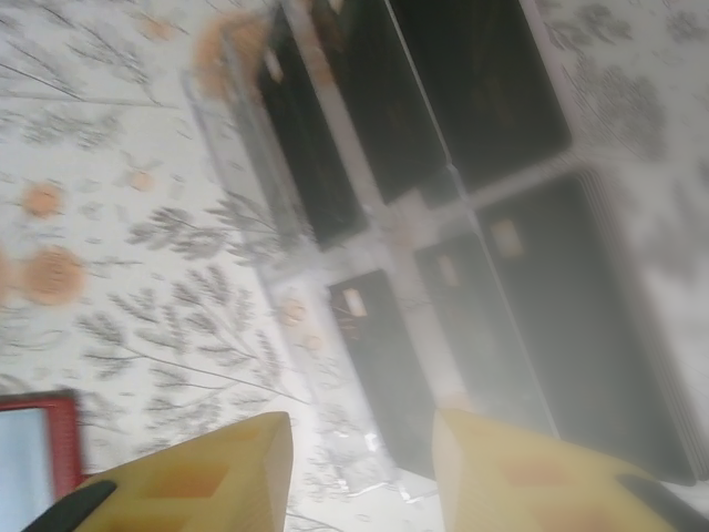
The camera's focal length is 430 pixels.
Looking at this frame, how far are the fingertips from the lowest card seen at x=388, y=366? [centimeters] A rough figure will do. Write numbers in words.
Seven centimetres
